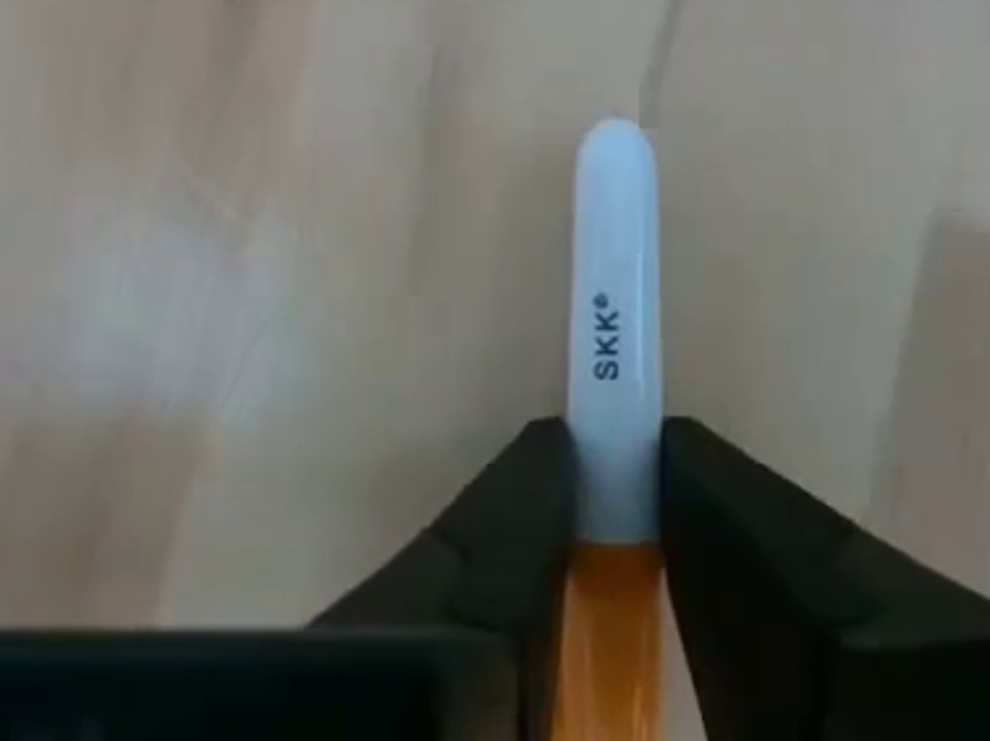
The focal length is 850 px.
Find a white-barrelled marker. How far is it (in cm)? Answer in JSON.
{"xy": [614, 415], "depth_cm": 9.3}
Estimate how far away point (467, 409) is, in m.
0.10
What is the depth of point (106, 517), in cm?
9.6
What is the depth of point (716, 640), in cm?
8.1
